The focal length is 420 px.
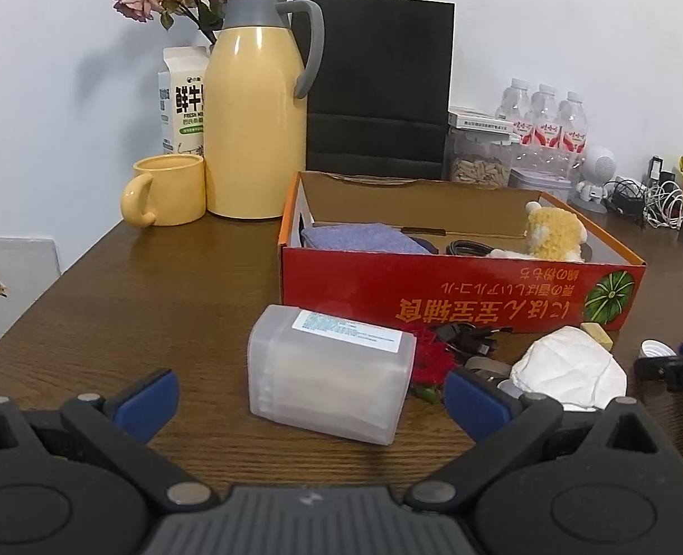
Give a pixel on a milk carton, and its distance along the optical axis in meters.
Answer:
[184,102], 0.535 meters

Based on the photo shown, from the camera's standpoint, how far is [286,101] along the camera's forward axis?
1.580 ft

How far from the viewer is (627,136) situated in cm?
73.5

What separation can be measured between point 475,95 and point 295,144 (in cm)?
40.6

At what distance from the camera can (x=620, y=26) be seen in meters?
0.621

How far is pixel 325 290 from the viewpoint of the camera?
0.302 metres

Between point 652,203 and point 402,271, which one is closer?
point 402,271

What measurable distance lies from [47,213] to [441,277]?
2.966ft

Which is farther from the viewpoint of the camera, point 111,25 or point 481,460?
point 111,25

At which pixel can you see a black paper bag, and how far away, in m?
(382, 80), 0.598 m

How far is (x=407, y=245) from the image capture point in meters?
0.394

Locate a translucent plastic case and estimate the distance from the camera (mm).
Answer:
(332,371), 204 mm

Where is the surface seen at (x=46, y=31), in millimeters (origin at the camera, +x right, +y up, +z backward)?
(-612, 521, -598)

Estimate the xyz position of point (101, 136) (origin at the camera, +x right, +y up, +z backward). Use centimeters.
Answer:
(-48.7, 28.8, -71.7)

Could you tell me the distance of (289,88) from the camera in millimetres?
475

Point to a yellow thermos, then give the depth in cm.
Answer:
[254, 119], 47.7 cm

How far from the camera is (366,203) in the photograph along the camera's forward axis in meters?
0.510

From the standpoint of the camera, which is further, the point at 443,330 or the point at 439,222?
the point at 439,222

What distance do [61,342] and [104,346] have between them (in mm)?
43

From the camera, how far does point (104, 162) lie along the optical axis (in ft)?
2.435

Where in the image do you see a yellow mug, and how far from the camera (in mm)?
(164, 192), 483 mm

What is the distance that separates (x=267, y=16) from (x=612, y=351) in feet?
1.737

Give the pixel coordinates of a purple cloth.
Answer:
(360,239)
